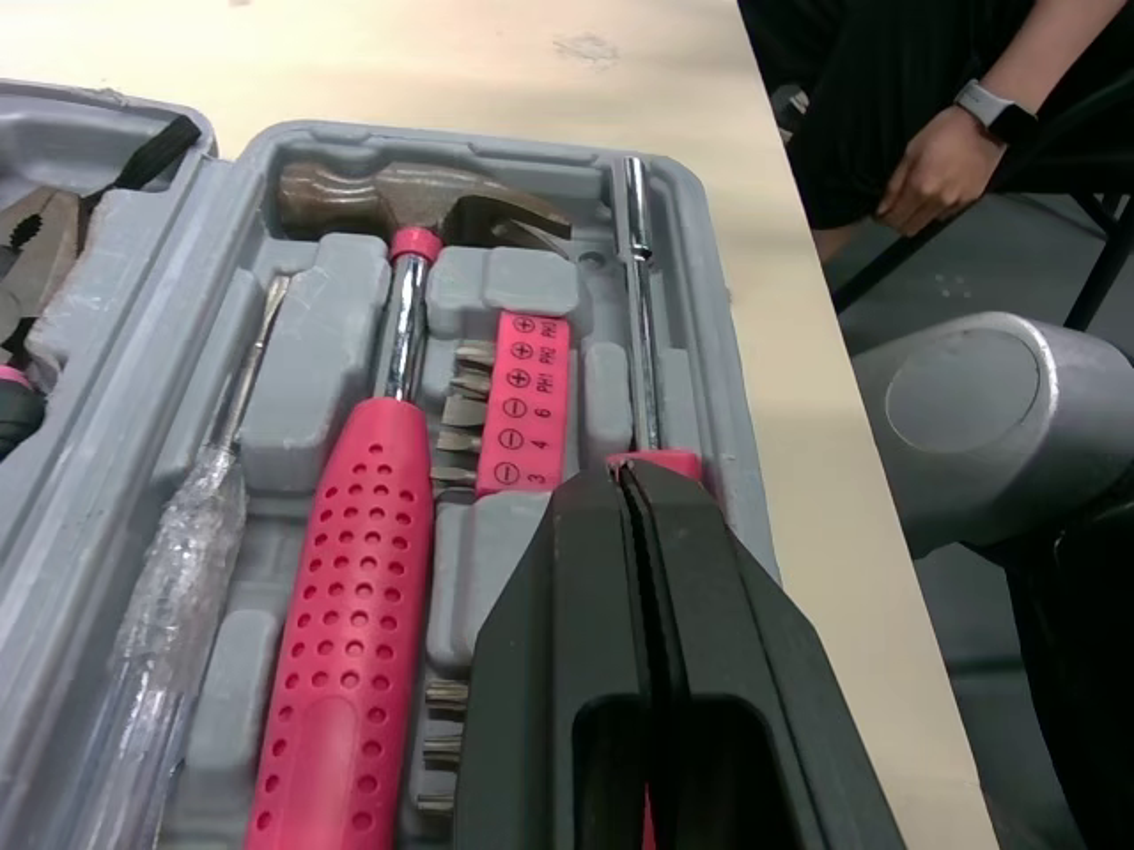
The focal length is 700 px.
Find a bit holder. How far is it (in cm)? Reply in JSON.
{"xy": [523, 399], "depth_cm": 13.5}
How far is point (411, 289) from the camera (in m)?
0.15
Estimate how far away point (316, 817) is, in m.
0.09
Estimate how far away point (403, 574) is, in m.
0.11
